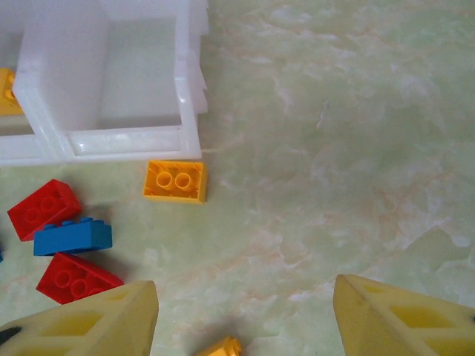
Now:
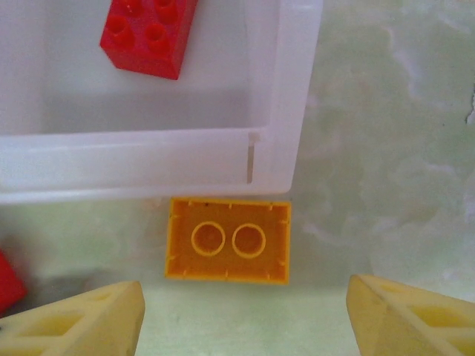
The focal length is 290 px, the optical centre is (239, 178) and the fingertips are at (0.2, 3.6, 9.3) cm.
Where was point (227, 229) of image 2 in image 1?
[173, 175]
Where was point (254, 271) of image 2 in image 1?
[184, 194]
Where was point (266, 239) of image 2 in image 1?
[190, 180]
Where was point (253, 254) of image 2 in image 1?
[184, 187]
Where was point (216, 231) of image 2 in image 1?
[168, 176]
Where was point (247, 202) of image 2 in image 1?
[182, 162]
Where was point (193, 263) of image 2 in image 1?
[156, 190]
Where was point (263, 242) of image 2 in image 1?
[189, 181]
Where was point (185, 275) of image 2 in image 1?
[151, 195]
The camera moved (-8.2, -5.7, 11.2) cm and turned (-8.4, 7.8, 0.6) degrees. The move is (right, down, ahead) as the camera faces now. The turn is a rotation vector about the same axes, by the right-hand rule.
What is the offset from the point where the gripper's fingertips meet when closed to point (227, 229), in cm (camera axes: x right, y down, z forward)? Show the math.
In image 1: (173, 175)
Lens distortion: small
With the camera's turn undone = (173, 175) rotated by (8.4, -7.8, -0.6) degrees = (128, 132)
Disparity in x = 128 - 227 = -99 px
Pixels from centre = 128 - 239 = -111 px
Depth = (focal length * move right - pixels from centre * move ahead) / disparity = (290 * (-8.2) - (-111) * 11.2) / (-99) = (-2378 - (-1243.2)) / (-99) = -1134.8 / (-99) = 11.5 cm
Right of the camera = (x - centre x) * depth / focal length = (227 - 239) * 11.5 / 290 = -0.5 cm
Down from the camera = (y - centre y) * depth / focal length = (229 - 178) * 11.5 / 290 = 2.0 cm
From the fingertips = (right, down, depth) - fingertips = (-0.5, 2.0, 11.5) - (0.2, 3.6, 9.3) = (-0.7, -1.6, 2.2) cm
Would the fingertips close on that exact spot? no
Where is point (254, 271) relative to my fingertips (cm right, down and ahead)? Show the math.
In image 1: (184, 194)
Lens distortion: small
With the camera's turn undone = (184, 194) rotated by (8.4, -7.8, -0.6) degrees = (141, 152)
Disparity in y = 152 - 271 = -119 px
Pixels from centre = 152 - 178 = -26 px
Depth = (focal length * move down - pixels from centre * move ahead) / disparity = (290 * (-5.7) - (-26) * 11.2) / (-119) = (-1653 - (-291.2)) / (-119) = -1361.8 / (-119) = 11.4 cm
Right of the camera = (x - centre x) * depth / focal length = (254 - 239) * 11.4 / 290 = 0.6 cm
Down from the camera = (y - centre y) * depth / focal length = (271 - 178) * 11.4 / 290 = 3.7 cm
From the fingertips = (right, down, depth) - fingertips = (0.6, 3.7, 11.4) - (0.2, 3.6, 9.3) = (0.4, 0.1, 2.1) cm
Would the fingertips close on that exact spot? no
